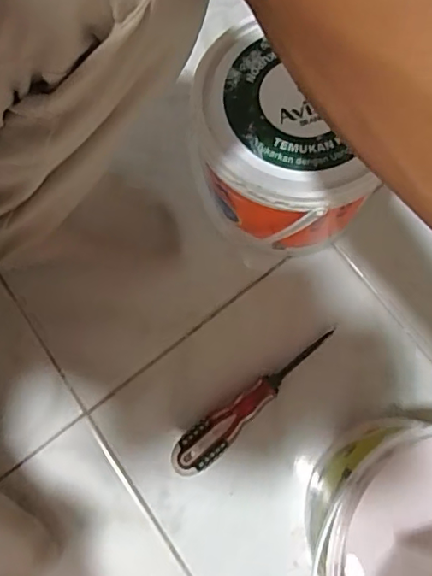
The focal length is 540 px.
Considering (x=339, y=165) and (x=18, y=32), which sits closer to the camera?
(x=18, y=32)

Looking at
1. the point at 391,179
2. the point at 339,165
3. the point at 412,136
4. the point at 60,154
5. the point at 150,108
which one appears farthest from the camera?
the point at 150,108

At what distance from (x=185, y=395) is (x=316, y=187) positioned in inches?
10.49

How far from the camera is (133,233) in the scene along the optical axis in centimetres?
57.6

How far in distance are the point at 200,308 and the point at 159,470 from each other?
0.155 metres

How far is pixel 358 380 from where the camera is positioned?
1.791 ft

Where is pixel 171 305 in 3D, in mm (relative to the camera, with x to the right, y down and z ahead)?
(-43, 13, 573)

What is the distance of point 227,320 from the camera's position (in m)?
0.569

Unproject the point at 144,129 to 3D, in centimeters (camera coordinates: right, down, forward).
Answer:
(-8.4, -19.1, 62.6)

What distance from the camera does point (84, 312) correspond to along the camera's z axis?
57.4 centimetres

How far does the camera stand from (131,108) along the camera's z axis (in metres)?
0.312

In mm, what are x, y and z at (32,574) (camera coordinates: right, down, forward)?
(-153, 237, 533)

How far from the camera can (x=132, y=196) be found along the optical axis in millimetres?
584

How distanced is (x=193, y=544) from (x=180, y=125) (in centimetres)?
42.9

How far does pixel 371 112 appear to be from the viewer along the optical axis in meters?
0.170

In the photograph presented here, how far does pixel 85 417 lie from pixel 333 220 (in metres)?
0.309

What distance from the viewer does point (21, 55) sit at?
0.216 meters

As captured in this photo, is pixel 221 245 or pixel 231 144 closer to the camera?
pixel 231 144

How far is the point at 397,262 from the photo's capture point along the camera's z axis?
595 mm

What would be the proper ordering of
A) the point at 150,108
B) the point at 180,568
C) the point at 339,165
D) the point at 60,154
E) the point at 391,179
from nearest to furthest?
the point at 391,179 < the point at 60,154 < the point at 339,165 < the point at 180,568 < the point at 150,108

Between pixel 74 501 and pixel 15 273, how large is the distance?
223mm

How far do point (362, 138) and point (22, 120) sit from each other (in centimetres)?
18.7
